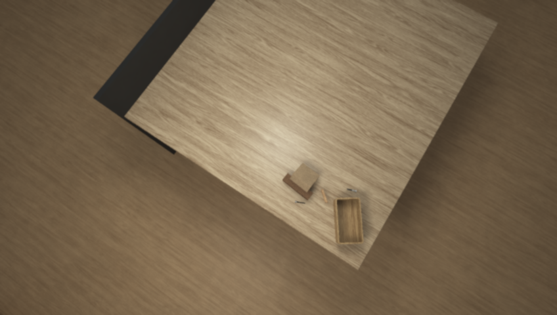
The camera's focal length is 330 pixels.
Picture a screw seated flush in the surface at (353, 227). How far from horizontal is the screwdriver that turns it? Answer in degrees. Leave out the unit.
90
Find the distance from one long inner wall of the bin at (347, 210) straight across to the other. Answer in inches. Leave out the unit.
3.0
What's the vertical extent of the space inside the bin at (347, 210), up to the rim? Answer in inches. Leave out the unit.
2.0
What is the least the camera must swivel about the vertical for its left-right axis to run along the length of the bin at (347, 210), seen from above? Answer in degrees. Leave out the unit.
89
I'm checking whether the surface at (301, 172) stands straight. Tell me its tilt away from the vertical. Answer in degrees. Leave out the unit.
58
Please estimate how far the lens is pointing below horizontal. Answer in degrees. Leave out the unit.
77
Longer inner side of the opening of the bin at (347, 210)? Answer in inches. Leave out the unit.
5.8
